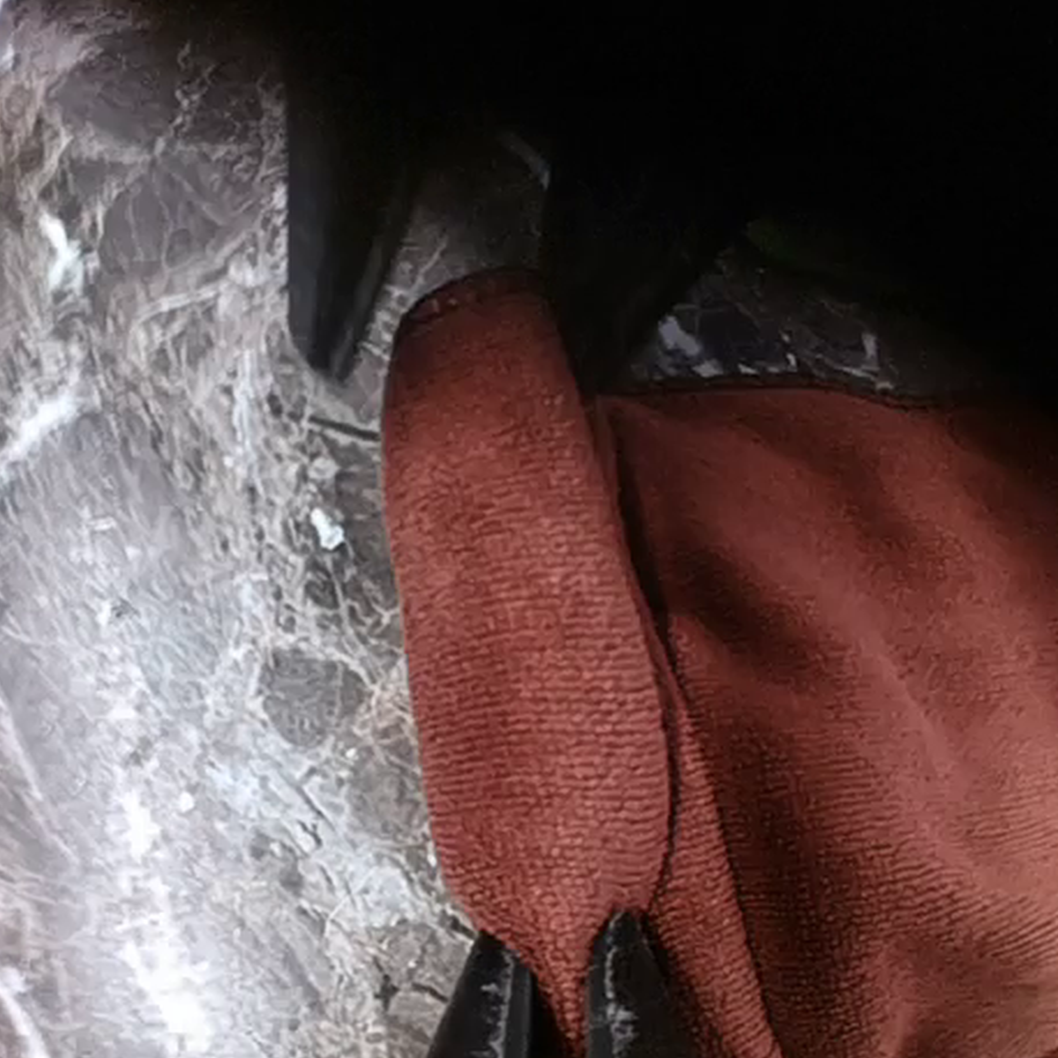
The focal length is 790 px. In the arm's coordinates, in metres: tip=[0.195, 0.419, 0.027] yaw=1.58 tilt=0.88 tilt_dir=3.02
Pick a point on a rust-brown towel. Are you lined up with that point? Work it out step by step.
Rust-brown towel: at (865, 691)
Spot straight below the gripper: (556, 946)
Offset right in the image: about 0.049 m
Offset up in the image: about 0.036 m
Image right, in the arm's axes = (cos(yaw), sin(yaw)) = (cos(1.58), sin(1.58)) = (-0.009, 1.000)
Image up, in the arm's axes = (-sin(yaw), cos(yaw)) = (-1.000, -0.009)
Move = offset right * image right + offset up * image up = 0.049 * (-0.009, 1.000) + 0.036 * (-1.000, -0.009) = (-0.036, 0.049) m
Target = tip + move = (0.195, 0.419) + (-0.036, 0.049) = (0.159, 0.468) m
Length of the move = sqrt((-0.036)^2 + 0.049^2) = 0.061 m
Lined up (within 0.02 m)? 0.061 >= 0.02, so no
